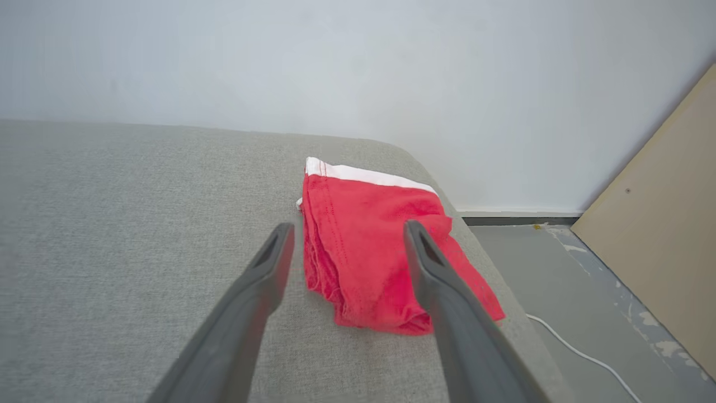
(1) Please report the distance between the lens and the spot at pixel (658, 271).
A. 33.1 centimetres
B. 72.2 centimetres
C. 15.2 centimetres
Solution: B
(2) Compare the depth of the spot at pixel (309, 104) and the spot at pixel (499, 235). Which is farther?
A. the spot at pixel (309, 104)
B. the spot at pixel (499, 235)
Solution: B
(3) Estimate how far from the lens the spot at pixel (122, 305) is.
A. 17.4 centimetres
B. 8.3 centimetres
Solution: A
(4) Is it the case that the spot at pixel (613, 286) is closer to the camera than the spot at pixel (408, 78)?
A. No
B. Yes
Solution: A
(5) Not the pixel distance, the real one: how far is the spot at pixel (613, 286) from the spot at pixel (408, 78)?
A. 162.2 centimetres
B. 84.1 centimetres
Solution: B
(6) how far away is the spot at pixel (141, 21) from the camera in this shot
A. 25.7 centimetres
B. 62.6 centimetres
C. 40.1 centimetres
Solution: C
